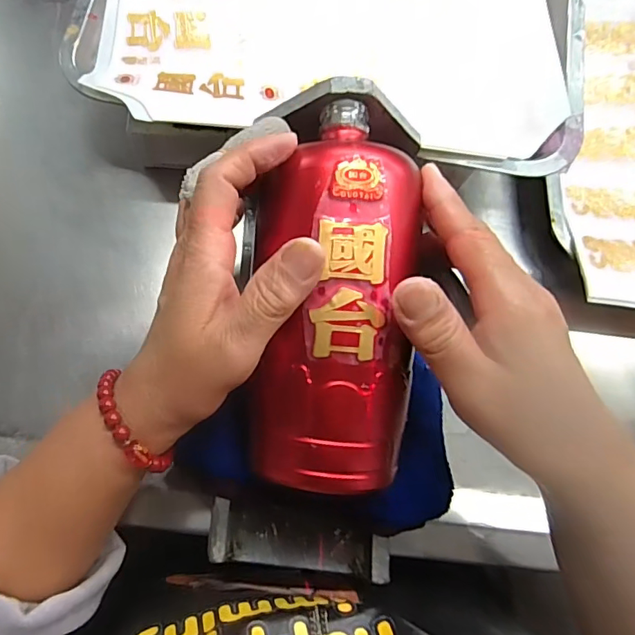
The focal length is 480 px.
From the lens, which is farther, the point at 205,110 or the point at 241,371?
the point at 205,110

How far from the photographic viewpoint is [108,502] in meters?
0.226

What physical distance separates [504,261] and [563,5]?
26.1cm

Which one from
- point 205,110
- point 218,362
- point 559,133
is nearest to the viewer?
point 218,362

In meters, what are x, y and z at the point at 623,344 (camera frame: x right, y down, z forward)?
(0.209, 0.018, 0.388)

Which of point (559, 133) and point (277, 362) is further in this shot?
point (559, 133)

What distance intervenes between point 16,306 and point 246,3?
0.919 ft

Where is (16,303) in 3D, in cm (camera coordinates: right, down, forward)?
(-21.4, -1.0, 30.9)

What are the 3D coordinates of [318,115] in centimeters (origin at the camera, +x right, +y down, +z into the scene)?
(-0.2, -10.8, 25.6)

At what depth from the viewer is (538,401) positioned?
0.692 feet

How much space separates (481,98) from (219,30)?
0.638 ft

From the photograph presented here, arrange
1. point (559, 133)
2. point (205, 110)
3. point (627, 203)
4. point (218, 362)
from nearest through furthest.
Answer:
point (218, 362) < point (205, 110) < point (559, 133) < point (627, 203)

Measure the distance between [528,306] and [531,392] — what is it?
0.035 metres

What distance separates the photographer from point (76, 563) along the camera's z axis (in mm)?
238

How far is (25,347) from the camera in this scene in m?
0.309

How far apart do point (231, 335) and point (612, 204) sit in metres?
0.336

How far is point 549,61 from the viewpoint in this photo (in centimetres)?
35.9

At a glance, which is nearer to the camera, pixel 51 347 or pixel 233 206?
pixel 233 206

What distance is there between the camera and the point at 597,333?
1.270ft

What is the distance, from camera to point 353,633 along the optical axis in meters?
0.228

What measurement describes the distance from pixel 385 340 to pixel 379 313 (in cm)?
1.3

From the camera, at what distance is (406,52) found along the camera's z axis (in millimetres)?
372

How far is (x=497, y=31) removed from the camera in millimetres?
374
